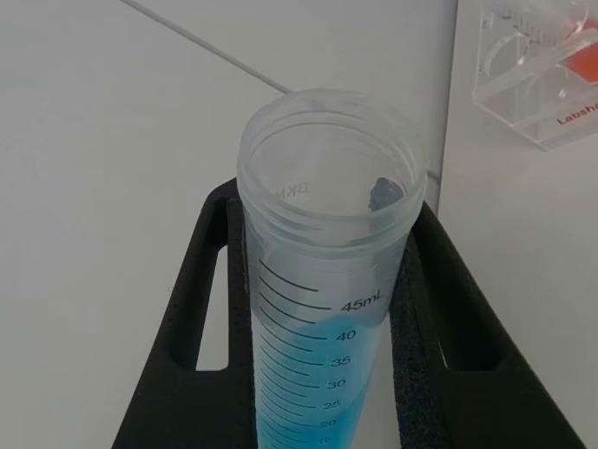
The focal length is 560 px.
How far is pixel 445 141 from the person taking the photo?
506 millimetres

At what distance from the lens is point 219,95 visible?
15.41 inches

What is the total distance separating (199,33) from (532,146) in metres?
0.253

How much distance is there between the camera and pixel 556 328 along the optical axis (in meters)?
0.349

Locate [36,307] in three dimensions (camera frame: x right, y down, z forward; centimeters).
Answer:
(-14.0, 4.4, 29.0)

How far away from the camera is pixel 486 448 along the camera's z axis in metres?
0.068

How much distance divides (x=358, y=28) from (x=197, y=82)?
0.585 feet

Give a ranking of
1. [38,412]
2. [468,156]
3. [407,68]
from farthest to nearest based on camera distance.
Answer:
[407,68]
[468,156]
[38,412]

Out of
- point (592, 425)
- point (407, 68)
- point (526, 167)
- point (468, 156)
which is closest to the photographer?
point (592, 425)

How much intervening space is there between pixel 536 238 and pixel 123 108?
0.285 meters

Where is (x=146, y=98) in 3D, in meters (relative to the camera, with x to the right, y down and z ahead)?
(-0.100, -0.082, 0.358)

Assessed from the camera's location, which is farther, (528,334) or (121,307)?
(528,334)

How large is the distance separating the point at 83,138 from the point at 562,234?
0.307m

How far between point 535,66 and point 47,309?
0.304 meters

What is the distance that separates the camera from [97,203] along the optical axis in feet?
1.061

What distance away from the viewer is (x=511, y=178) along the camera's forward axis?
16.63 inches

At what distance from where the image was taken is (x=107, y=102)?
34.2 cm

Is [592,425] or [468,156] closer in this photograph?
[592,425]

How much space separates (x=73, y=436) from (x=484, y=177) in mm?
341

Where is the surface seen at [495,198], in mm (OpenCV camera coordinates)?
(146, -20, 429)

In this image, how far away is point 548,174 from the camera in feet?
1.295

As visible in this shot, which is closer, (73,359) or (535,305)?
(73,359)

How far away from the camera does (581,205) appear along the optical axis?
0.365 m
